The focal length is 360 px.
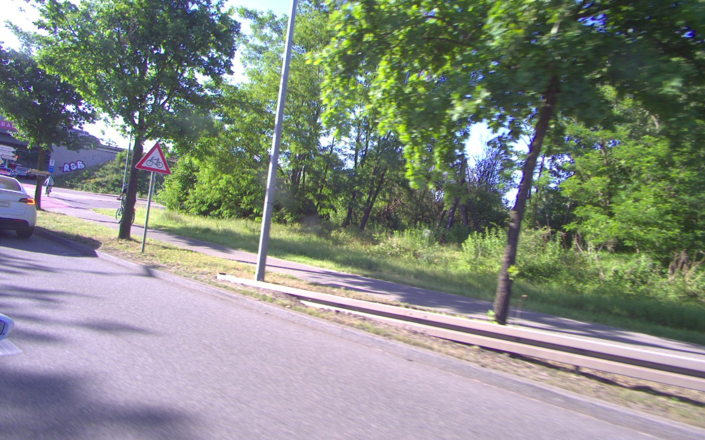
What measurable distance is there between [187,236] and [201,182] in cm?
1078

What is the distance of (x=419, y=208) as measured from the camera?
94.6 feet

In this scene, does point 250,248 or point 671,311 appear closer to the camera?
point 671,311

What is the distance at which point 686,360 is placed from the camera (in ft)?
18.3

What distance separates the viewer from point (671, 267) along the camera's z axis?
38.2ft

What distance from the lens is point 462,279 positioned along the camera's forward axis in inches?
416

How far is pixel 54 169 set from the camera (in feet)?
180

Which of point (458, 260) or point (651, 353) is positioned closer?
point (651, 353)

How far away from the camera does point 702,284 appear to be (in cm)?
1071

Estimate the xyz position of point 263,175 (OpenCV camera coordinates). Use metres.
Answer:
(-5.42, -3.12, 21.64)

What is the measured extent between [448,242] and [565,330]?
1086 cm

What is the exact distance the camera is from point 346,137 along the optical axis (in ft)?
18.6

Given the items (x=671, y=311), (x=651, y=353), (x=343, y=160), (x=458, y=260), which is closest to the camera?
(x=651, y=353)

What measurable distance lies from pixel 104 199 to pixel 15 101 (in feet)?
97.2

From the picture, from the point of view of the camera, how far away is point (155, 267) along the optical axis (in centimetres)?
792

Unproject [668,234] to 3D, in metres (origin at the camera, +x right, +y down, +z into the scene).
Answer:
(9.22, 0.12, 10.64)

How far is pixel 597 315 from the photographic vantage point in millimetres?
8198

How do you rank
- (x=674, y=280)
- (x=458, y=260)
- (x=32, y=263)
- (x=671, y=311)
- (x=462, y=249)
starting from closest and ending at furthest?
(x=32, y=263) → (x=671, y=311) → (x=674, y=280) → (x=458, y=260) → (x=462, y=249)

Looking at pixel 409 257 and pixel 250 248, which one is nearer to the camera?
pixel 250 248

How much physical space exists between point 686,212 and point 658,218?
1.23 meters

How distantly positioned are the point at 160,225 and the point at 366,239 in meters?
10.9

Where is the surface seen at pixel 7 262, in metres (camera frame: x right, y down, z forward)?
(-6.71, 0.61, 7.01)

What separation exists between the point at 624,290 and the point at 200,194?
2235 cm
